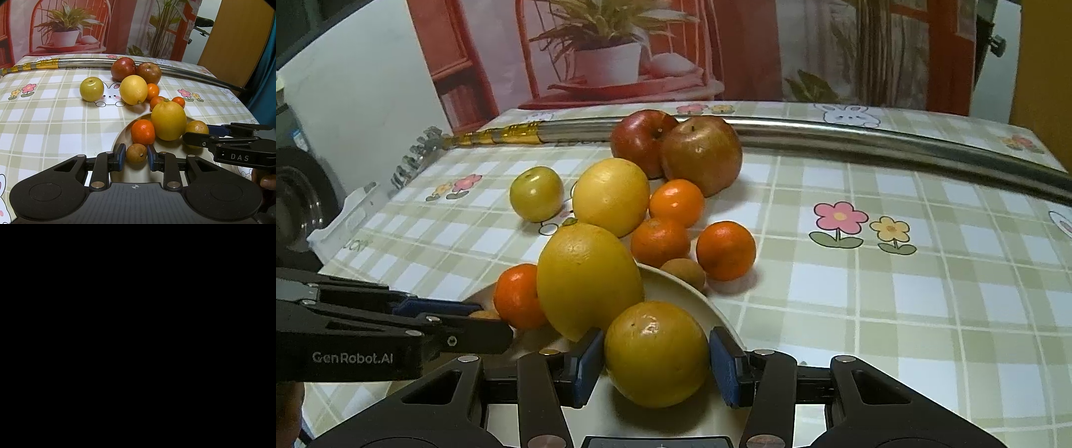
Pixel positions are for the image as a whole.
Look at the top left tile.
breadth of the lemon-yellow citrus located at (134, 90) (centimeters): 5.3
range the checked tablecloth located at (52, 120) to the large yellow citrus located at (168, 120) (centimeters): 18.3
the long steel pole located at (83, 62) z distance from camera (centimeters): 30.7
